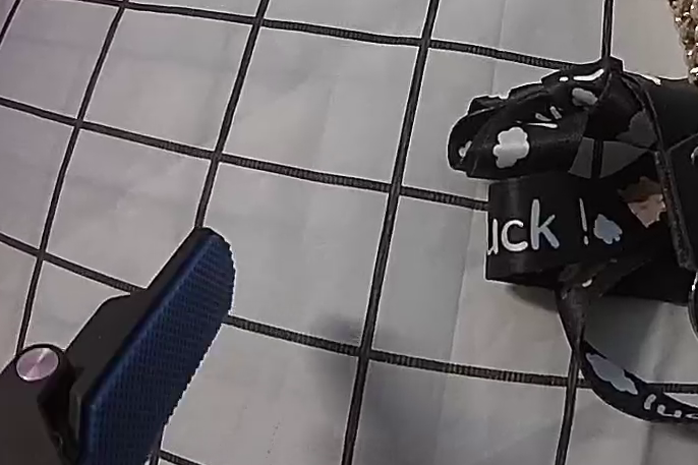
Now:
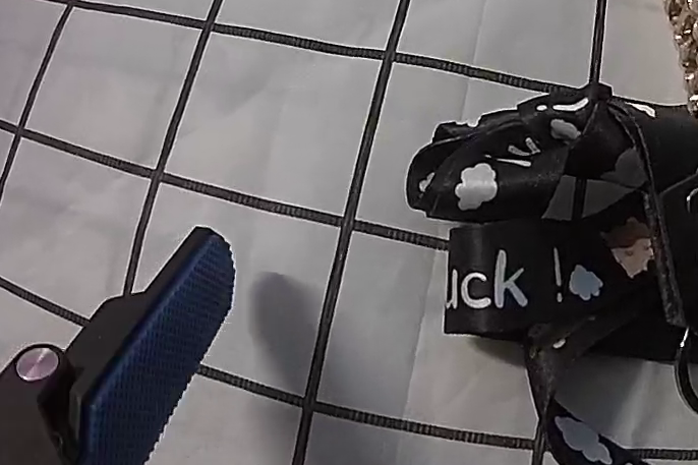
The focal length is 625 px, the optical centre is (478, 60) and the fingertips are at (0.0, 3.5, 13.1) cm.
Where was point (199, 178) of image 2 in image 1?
[257, 156]
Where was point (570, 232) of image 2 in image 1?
[591, 188]
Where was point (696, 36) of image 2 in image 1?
[693, 16]
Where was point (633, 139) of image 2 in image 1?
[643, 104]
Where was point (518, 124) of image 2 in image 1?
[543, 94]
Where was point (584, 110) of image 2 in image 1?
[600, 79]
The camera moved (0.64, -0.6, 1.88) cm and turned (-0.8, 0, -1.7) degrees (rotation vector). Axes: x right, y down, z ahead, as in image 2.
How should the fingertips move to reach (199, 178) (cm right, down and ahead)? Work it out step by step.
Match in image 1: (257, 156)
Lens distortion: too large to triangulate
Estimated depth: about 12.5 cm
Right of the camera: about -6.1 cm
Down from the camera: about 2.6 cm
Offset = (right, down, depth) - fingertips = (-6.1, 2.6, 12.5) - (0.0, 3.5, 13.1) = (-6.1, -0.9, -0.6) cm
Between the fingers? no
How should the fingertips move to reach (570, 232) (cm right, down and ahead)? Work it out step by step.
Match in image 1: (591, 188)
Lens distortion: small
Corrected for the turn = (591, 188) rotated by (0.8, 0, 1.7) degrees = (587, 182)
Shift in y = 182 - 232 = -50 px
Pixels from centre = 182 - 60 = 122 px
Depth = (focal length * move down - pixels from centre * move ahead) / shift = (625 * (-0.6) - 122 * 1.88) / (-50) = (-375 - 229.36) / (-50) = -604.36 / (-50) = 12.1 cm
Right of the camera: about 1.8 cm
Down from the camera: about 3.5 cm
Offset = (right, down, depth) - fingertips = (1.8, 3.5, 12.1) - (0.0, 3.5, 13.1) = (1.8, 0.0, -1.0) cm
Between the fingers? yes
